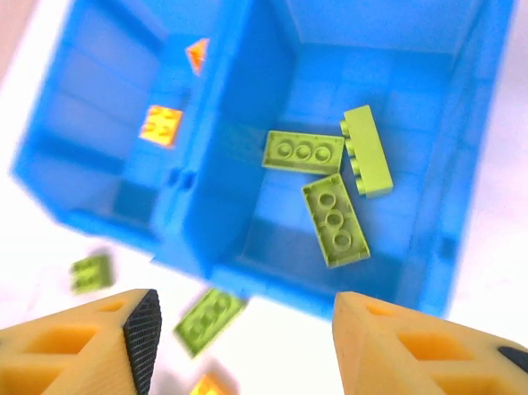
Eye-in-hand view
Which is closer to the fingertips of the gripper in this image, the small orange square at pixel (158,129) or the green brick at pixel (290,151)?
a. the green brick
b. the small orange square
a.
If the green lego at pixel (337,229) were picked up and set down at the small orange square, which way would it have moved across the image: left or right?
a. left
b. right
a.
In this photo, would you say the green lego at pixel (337,229) is down or up from the green brick at pixel (290,151)?
a. down
b. up
a.
